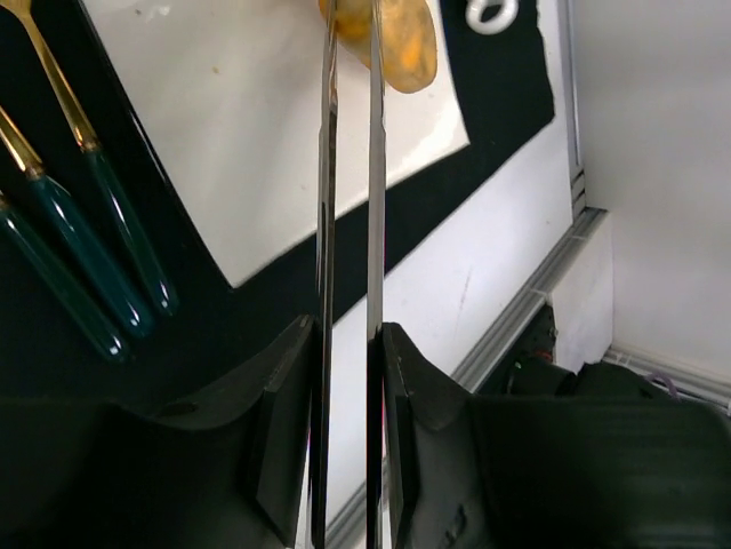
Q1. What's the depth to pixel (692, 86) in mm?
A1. about 483 millimetres

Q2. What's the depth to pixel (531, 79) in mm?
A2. about 404 millimetres

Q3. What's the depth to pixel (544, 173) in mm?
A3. about 488 millimetres

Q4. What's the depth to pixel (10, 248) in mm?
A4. about 174 millimetres

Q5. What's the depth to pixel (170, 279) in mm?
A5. about 218 millimetres

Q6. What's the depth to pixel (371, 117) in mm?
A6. about 272 millimetres

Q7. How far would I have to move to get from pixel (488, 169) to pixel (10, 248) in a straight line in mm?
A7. about 340 millimetres

